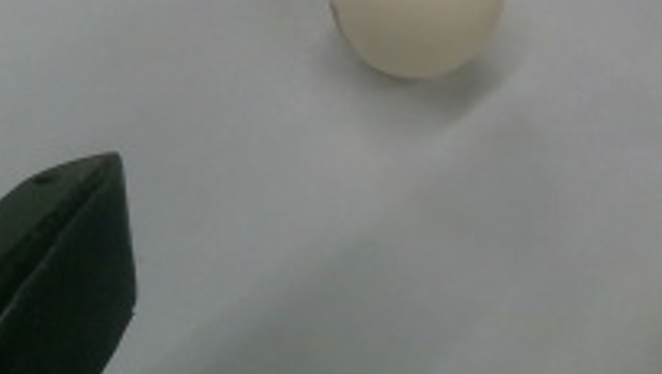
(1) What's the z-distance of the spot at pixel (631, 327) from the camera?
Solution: The estimated depth of the spot at pixel (631, 327) from the camera is 144 mm.
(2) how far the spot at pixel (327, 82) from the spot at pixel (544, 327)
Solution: The distance of the spot at pixel (327, 82) from the spot at pixel (544, 327) is about 74 mm.
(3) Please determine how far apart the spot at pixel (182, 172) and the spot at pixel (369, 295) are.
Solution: The segment joining the spot at pixel (182, 172) and the spot at pixel (369, 295) has a length of 48 mm.
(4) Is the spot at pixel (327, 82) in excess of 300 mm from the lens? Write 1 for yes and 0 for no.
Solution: 0
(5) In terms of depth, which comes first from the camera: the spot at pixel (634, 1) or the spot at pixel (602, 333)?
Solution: Between the spot at pixel (634, 1) and the spot at pixel (602, 333), the one that comes first in depth is the spot at pixel (602, 333).
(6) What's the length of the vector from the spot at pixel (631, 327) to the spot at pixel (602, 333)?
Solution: As the crow flies, the spot at pixel (631, 327) to the spot at pixel (602, 333) is 7 mm.
